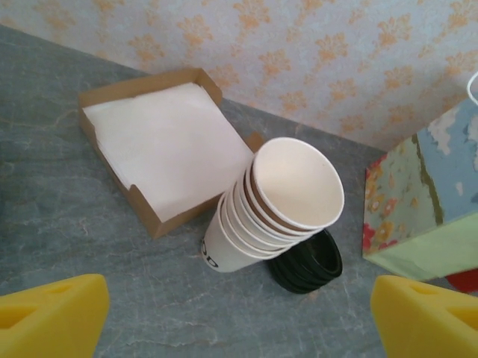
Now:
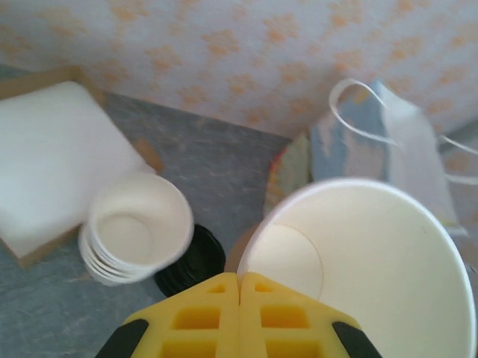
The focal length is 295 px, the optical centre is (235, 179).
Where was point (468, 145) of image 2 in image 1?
out of view
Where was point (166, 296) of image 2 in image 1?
[277, 285]
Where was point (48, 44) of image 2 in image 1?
[178, 51]
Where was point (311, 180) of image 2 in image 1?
[429, 179]
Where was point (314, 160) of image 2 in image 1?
[428, 161]
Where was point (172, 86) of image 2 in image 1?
[277, 91]
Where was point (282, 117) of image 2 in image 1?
[379, 126]
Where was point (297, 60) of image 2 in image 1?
[405, 64]
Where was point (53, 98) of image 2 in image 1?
[179, 95]
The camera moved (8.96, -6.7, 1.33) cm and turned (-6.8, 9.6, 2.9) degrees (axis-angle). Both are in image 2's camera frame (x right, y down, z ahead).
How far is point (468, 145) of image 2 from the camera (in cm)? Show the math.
Match in image 1: out of view, so can't triangulate
Estimated depth ~ 70.0 cm
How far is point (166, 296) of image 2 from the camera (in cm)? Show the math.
Match in image 1: (277, 285)
Lens distortion: small
With the camera's turn undone = (277, 285) rotated by (6.8, -9.6, -2.9) degrees = (231, 245)
Disparity in x = 231 - 166 = 65 px
Pixels from centre = 231 - 235 = -4 px
Depth = (focal length * move right - pixels from centre * move ahead) / disparity = (295 * 8.96 - (-4) * 1.33) / 65 = (2643.2 - (-5.32)) / 65 = 2648.52 / 65 = 40.7 cm
